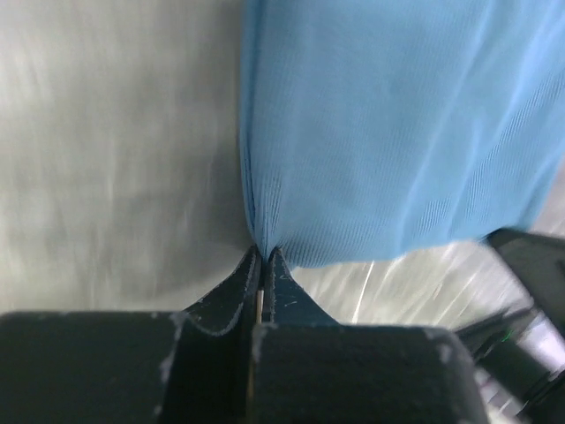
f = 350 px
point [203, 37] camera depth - 105 millimeters
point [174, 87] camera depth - 108 millimeters
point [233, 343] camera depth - 51 millimeters
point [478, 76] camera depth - 160 millimeters
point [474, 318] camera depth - 374 millimeters
